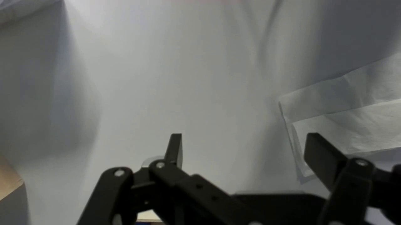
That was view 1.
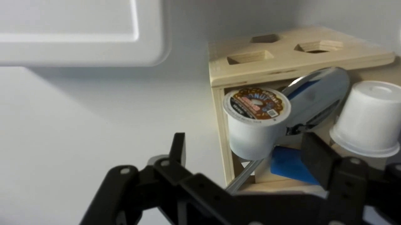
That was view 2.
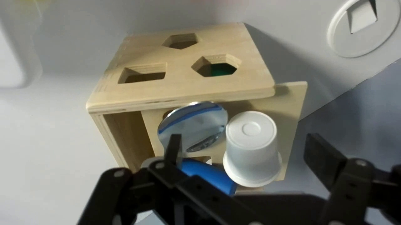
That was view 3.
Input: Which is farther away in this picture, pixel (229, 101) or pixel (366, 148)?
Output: Pixel (366, 148)
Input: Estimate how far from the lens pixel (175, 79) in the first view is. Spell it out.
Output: Three hundred thirteen millimetres
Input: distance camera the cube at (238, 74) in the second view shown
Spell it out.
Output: One hundred eighty millimetres
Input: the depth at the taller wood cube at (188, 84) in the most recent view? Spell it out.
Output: One hundred eighty millimetres
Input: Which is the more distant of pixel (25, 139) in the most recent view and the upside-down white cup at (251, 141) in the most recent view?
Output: Pixel (25, 139) in the most recent view
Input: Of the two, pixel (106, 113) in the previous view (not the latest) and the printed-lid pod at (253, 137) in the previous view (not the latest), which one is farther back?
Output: Pixel (106, 113) in the previous view (not the latest)
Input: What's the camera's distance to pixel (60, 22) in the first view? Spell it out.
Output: Two hundred ninety-three millimetres
